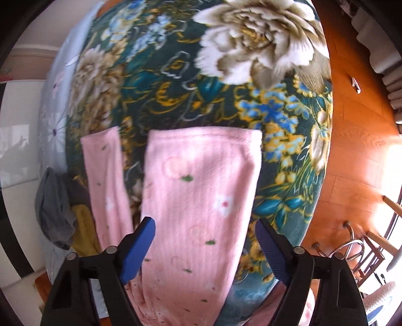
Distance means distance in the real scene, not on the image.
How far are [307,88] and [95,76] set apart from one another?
504mm

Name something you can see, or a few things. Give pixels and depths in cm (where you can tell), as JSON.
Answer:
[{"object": "narrower leg", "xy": [106, 176], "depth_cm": 29.0}, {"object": "grey garment", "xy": [53, 215]}]

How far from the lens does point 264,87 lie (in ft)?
0.548

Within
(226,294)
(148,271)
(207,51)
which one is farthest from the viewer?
(148,271)

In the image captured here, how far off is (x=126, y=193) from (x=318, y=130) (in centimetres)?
35.2

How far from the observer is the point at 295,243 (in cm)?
18.7

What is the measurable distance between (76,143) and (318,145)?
60.9cm

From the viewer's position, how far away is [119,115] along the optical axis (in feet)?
0.894

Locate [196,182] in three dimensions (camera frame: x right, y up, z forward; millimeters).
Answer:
(-9, -11, 218)

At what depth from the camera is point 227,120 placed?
196mm

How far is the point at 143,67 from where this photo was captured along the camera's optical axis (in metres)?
0.231

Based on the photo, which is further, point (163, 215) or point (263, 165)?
point (163, 215)

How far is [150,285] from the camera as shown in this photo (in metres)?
0.336

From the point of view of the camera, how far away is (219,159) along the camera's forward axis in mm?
200

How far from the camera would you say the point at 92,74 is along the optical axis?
303 millimetres

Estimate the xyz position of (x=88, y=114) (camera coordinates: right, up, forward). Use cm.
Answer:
(-32.2, 16.9, 32.4)

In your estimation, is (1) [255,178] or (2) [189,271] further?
(2) [189,271]

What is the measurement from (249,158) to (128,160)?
0.226 metres
